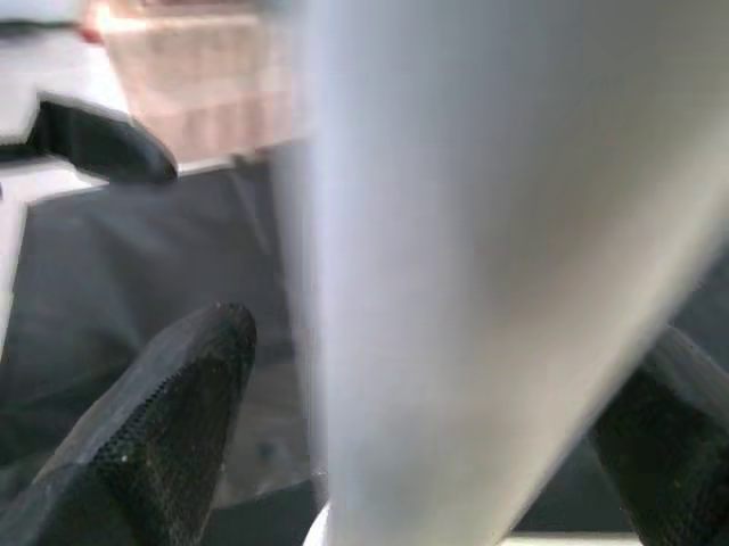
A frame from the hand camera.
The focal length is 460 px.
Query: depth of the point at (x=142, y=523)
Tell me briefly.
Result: Looks like 6.2 cm.
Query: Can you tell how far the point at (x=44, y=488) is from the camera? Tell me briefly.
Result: Roughly 5.4 cm.
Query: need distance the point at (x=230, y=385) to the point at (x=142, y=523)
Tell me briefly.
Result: Estimated: 2.5 cm.
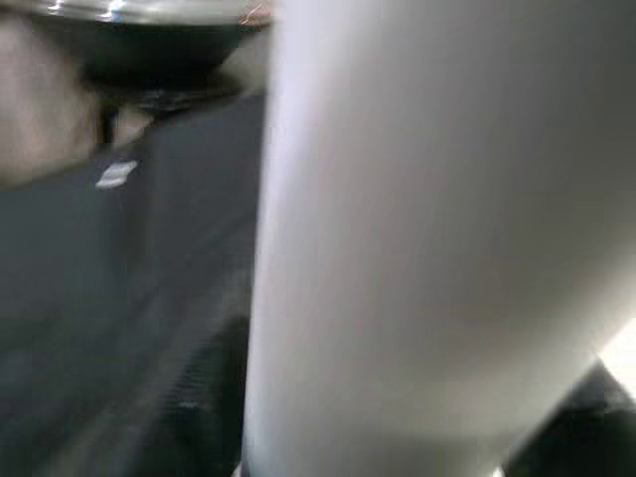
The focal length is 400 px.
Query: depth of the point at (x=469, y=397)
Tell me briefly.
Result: Looks like 8.1 cm.
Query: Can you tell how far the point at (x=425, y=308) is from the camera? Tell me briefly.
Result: Roughly 7.3 cm.
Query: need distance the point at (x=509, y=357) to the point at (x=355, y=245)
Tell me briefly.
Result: Estimated: 4.7 cm.
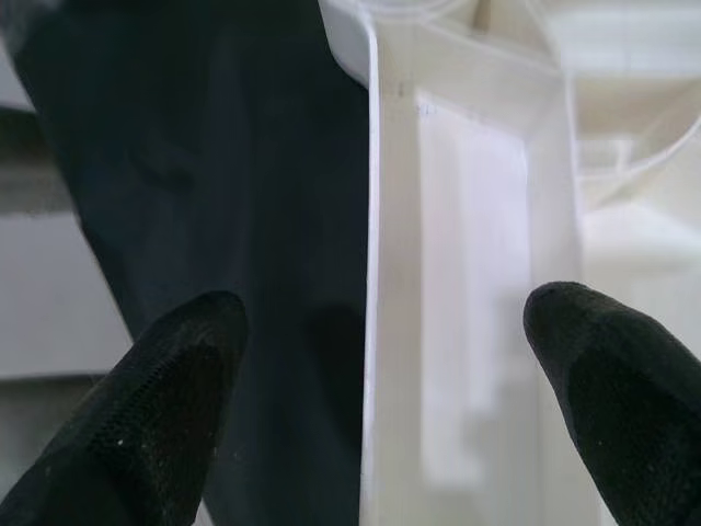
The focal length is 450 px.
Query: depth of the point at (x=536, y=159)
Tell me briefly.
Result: Looks like 18.2 cm.
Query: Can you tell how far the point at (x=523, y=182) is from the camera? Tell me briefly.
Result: Roughly 18.6 cm.
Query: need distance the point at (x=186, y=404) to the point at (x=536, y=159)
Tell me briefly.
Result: Estimated: 16.5 cm.
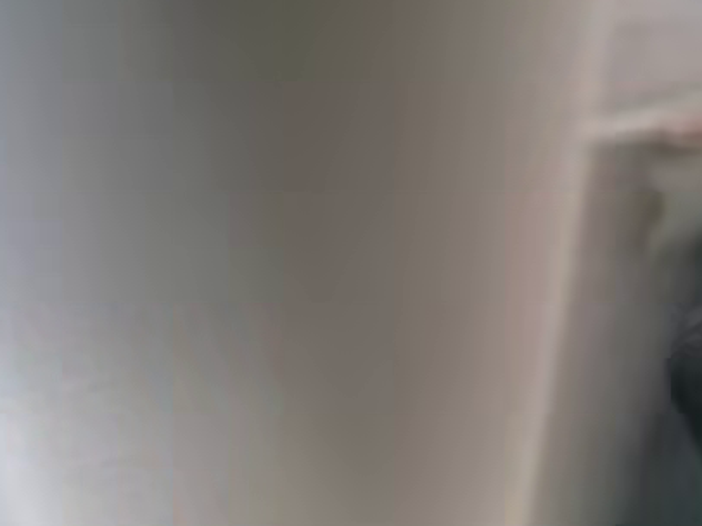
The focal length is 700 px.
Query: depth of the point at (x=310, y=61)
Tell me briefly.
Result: Looks like 5.4 cm.
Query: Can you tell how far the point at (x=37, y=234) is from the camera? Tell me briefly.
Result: Roughly 7.0 cm.
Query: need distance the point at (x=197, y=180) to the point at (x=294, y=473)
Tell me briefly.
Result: Estimated: 2.4 cm.
